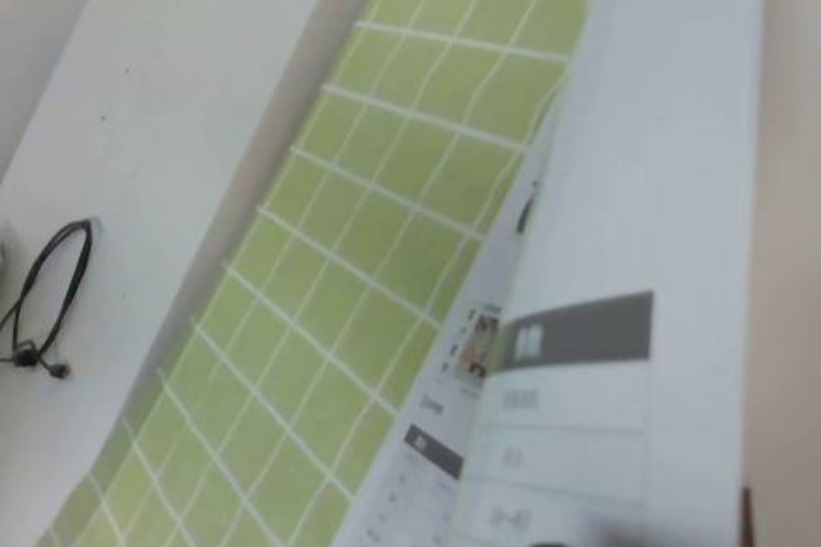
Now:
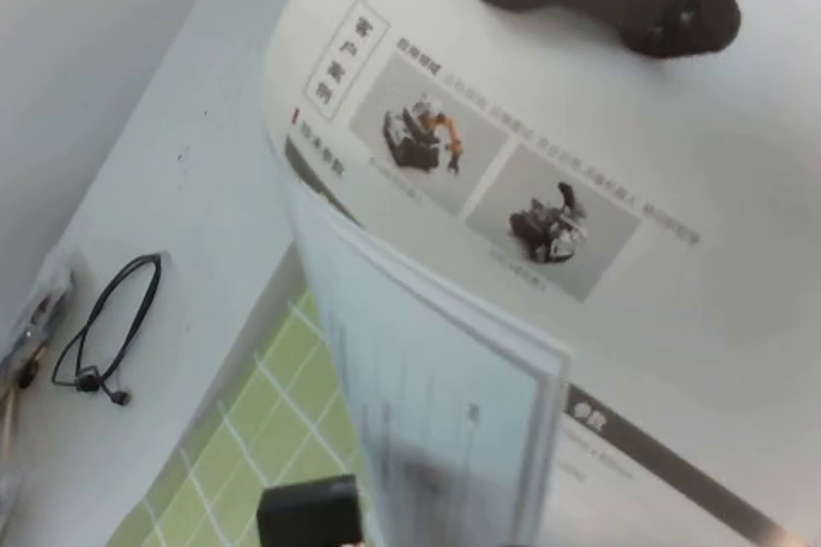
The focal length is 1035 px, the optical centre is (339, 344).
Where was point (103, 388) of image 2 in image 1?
[41, 363]
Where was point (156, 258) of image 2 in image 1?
[86, 225]
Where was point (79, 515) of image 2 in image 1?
[25, 494]
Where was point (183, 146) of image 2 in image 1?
[107, 105]
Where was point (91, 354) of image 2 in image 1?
[27, 328]
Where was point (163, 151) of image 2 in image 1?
[86, 112]
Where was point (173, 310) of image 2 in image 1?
[107, 277]
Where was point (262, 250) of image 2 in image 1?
[193, 209]
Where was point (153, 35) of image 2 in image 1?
out of view
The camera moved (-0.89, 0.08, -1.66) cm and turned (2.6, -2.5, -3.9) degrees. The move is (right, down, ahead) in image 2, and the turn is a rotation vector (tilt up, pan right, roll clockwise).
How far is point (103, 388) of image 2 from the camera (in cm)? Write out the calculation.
Same point in image 1: (41, 363)
Lens distortion: small
With the camera's turn undone = (41, 363) rotated by (-2.6, 2.5, 3.9) degrees = (87, 391)
Disparity in x = 87 - 103 = -16 px
Pixels from centre = 87 - 339 = -252 px
Depth = (focal length × move right - pixels from centre × move ahead) / disparity = (1035 × (-0.89) - (-252) × (-1.66)) / (-16) = (-921.15 - 418.32) / (-16) = -1339.47 / (-16) = 83.7 cm
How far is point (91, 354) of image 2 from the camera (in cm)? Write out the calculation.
Same point in image 1: (27, 328)
Lens distortion: small
With the camera's turn undone = (27, 328) rotated by (-2.6, 2.5, 3.9) degrees = (76, 355)
Disparity in x = 76 - 91 = -15 px
Pixels from centre = 76 - 339 = -263 px
Depth = (focal length × move right - pixels from centre × move ahead) / disparity = (1035 × (-0.89) - (-263) × (-1.66)) / (-15) = (-921.15 - 436.58) / (-15) = -1357.73 / (-15) = 90.5 cm
